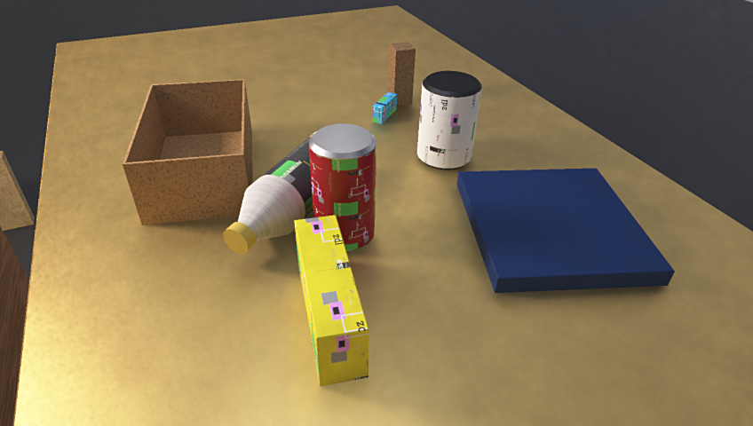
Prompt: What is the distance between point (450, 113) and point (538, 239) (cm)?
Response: 19

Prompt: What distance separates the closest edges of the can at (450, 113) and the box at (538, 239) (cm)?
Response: 3

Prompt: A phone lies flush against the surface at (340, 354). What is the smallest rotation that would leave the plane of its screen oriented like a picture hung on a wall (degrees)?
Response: 0

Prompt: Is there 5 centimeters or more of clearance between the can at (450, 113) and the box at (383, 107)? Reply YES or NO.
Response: YES

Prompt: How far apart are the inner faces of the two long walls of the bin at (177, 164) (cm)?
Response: 12

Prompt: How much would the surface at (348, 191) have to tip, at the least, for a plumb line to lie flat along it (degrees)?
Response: 0

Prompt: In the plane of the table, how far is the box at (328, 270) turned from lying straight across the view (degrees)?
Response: 77

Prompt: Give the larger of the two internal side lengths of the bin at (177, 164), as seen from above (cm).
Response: 20

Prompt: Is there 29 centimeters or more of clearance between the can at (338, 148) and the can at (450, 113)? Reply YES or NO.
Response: NO

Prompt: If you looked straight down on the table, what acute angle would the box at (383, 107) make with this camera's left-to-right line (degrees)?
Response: 64

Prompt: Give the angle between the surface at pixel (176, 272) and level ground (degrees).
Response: 0

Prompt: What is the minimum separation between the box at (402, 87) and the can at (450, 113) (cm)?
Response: 13

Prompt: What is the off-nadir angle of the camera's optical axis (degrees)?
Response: 53

